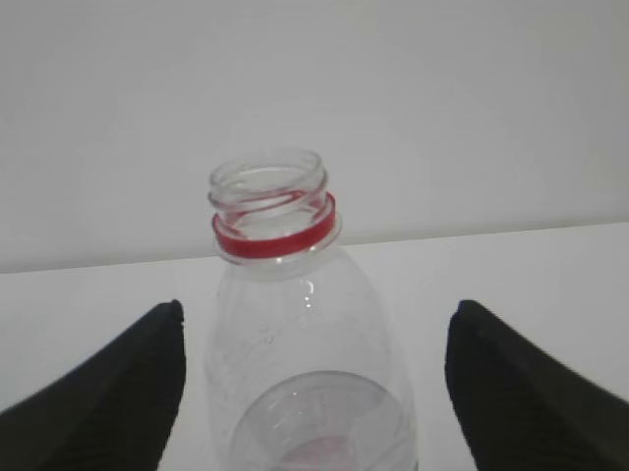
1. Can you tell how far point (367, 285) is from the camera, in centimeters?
Depth: 43.4 cm.
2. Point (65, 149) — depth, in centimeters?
I'd estimate 47.6 cm.
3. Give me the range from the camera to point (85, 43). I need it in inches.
About 16.8 in.
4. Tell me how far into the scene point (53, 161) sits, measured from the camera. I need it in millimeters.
Approximately 483 mm.
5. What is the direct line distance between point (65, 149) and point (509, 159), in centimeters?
That's roughly 43.2 cm.
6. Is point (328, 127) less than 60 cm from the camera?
Yes
